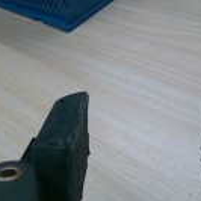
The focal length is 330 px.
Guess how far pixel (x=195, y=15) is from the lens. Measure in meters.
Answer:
0.277 m
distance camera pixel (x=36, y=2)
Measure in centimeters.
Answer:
31.8 cm
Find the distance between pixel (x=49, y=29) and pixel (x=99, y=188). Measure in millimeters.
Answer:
183 mm
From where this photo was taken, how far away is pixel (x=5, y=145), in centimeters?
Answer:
21.6 cm
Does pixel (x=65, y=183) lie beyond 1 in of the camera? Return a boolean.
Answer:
true
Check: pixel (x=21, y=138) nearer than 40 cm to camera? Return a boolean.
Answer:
true
